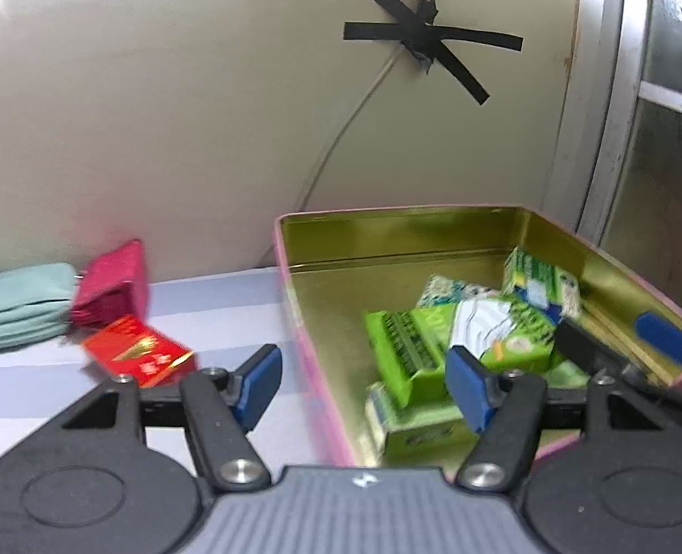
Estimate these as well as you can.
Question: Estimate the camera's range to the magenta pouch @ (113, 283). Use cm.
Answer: Somewhere near 30.7 cm.

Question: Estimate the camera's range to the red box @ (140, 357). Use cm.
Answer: Somewhere near 26.6 cm.

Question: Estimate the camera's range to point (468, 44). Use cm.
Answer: Somewhere near 38.9 cm.

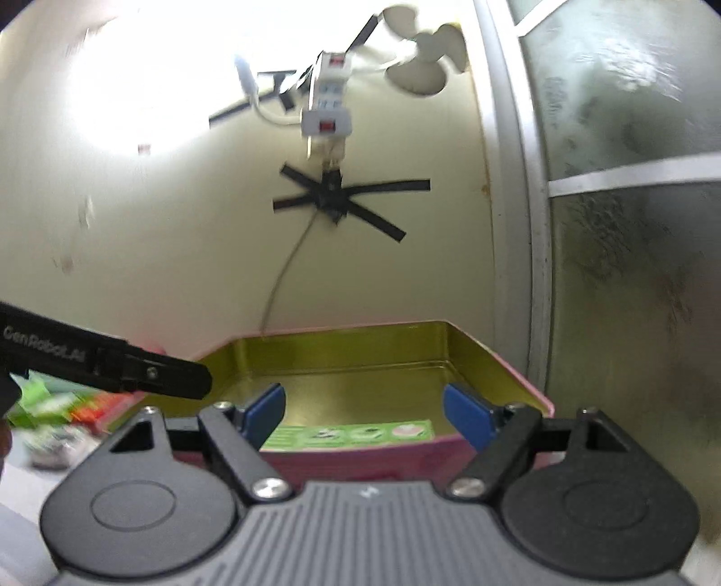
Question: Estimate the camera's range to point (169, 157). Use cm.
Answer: Somewhere near 40.9 cm.

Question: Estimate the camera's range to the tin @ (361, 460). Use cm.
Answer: Somewhere near 15.1 cm.

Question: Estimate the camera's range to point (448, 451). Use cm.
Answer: Somewhere near 14.8 cm.

